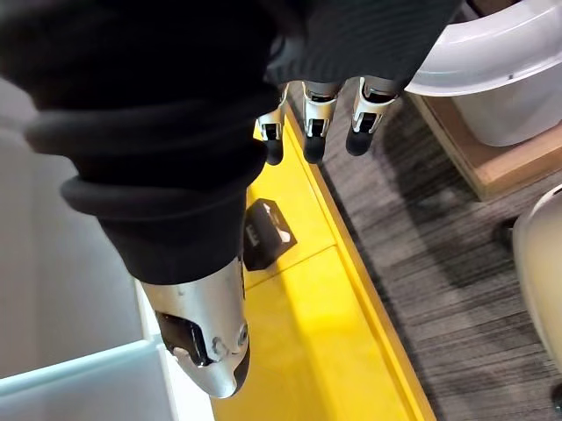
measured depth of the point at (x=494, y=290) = 19.8 inches
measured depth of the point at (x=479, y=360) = 19.8 inches
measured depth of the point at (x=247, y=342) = 3.5 inches
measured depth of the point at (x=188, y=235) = 2.3 inches
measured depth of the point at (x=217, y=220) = 2.4 inches
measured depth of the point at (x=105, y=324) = 31.7 inches
